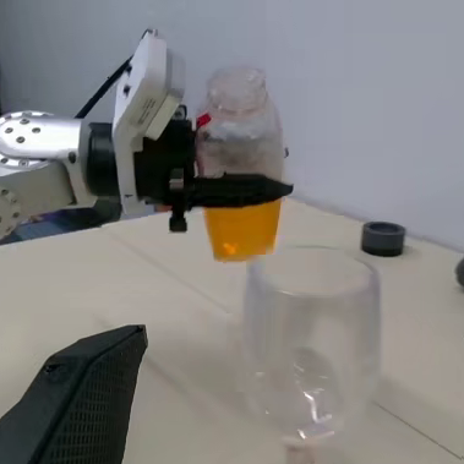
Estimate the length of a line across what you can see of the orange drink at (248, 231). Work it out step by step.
Physical span ≈ 5.3 cm
Opposite edges: (209, 236), (277, 228)
Span in the image = √((277 - 209)² + (236 - 228)²) = 68 px
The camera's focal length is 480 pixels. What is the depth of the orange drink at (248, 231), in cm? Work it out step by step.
Distance = focal length × physical span / span in the image = 480 × 5.3 / 68 = 37.4 cm
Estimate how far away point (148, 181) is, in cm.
31.8
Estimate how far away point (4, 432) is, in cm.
6.3
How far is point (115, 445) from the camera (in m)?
0.083
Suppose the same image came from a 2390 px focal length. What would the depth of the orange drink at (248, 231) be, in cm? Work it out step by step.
Distance = focal length × physical span / span in the image = 2390 × 5.3 / 68 = 186.3 cm
